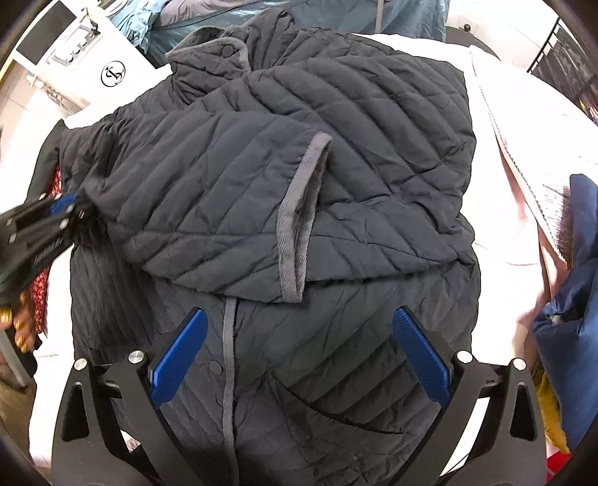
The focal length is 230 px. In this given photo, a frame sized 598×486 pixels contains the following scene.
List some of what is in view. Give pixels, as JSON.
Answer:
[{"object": "dark blue garment", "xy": [575, 285]}]

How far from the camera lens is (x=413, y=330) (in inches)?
3.57

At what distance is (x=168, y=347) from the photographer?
7.3 centimetres

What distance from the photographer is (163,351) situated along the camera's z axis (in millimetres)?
70

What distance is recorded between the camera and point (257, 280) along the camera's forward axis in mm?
157

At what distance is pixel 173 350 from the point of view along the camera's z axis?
73 millimetres

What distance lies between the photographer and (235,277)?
15.9 cm

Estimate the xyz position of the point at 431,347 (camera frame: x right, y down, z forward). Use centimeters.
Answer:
(5.4, 4.0, 7.5)

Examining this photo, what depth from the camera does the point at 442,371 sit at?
6.1 centimetres

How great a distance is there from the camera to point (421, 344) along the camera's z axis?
81mm

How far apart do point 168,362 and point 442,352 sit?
10.4 cm

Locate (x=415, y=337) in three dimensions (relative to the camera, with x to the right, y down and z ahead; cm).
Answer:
(5.3, 4.1, 8.8)

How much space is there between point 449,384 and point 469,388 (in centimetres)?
1.0
